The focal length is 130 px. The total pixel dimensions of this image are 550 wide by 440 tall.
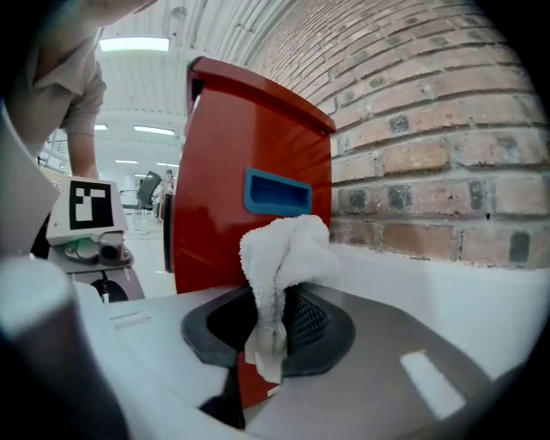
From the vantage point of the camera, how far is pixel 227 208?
0.10 metres

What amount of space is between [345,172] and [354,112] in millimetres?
139

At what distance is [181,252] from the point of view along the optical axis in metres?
0.08

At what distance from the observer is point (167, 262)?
648 millimetres

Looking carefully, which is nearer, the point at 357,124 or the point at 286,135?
the point at 286,135

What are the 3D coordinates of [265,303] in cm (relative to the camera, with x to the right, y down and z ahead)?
(-0.6, 5.9, 7.8)

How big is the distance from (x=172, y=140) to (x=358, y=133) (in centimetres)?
470.1

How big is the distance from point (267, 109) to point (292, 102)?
0.03 meters

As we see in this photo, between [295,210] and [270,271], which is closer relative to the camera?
[270,271]

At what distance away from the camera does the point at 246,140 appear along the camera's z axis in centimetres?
10.3

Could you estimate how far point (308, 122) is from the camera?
0.14 meters

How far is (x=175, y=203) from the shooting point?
3.08 inches

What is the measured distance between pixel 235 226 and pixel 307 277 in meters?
0.07

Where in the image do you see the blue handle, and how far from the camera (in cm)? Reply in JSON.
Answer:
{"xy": [277, 192], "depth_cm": 12.4}

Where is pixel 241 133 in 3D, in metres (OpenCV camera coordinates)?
(-0.028, -0.072, 0.100)

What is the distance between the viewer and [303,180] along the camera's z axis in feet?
0.47

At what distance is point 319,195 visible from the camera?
0.16 meters

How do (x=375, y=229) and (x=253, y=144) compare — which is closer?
(x=253, y=144)
